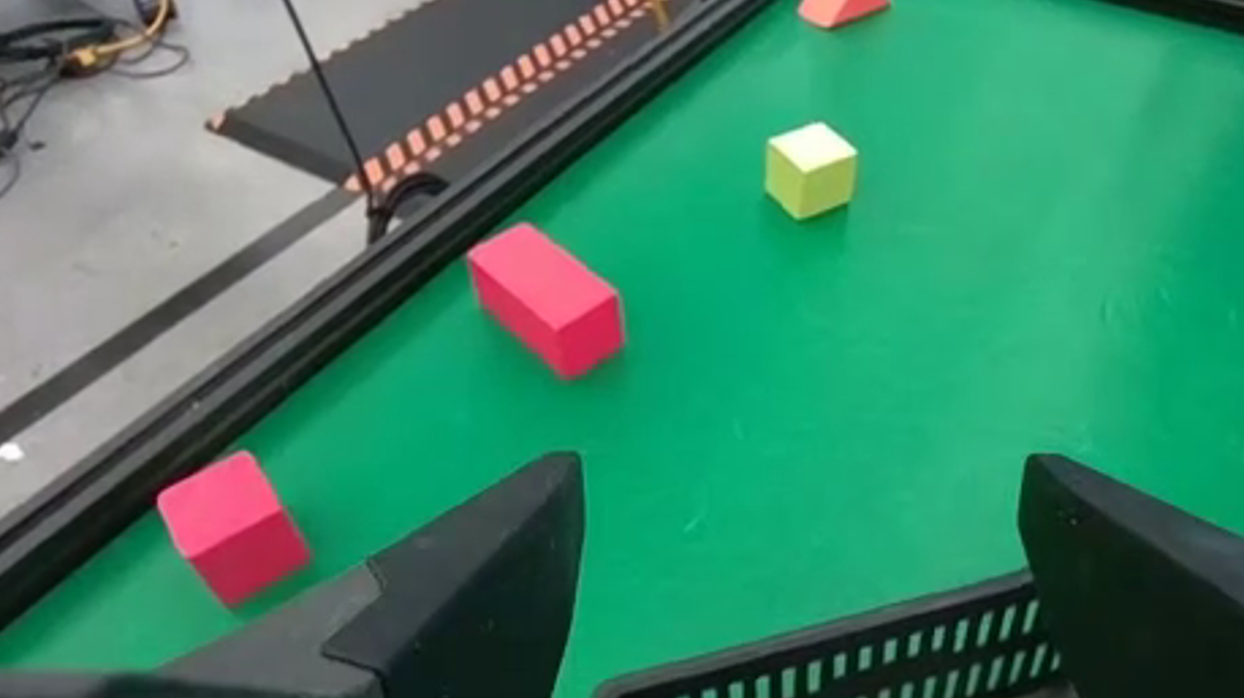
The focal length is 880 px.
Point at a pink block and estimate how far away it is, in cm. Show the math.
Position in the image: (232, 528)
Opposite edges: (199, 473), (266, 588)
Size in the image = sqrt((266 - 199)^2 + (588 - 473)^2) = 133 px
Real size: about 4.3 cm
Depth = focal length * real size / size in the image = 880 * 4.3 / 133 = 28.5 cm
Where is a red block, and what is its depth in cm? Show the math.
Position in the image: (544, 297)
Opposite edges: (485, 243), (611, 354)
Size in the image = sqrt((611 - 485)^2 + (354 - 243)^2) = 168 px
Real size: about 7.0 cm
Depth = focal length * real size / size in the image = 880 * 7.0 / 168 = 36.7 cm
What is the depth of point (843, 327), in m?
0.370
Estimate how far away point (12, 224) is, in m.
1.760
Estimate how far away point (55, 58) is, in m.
2.143
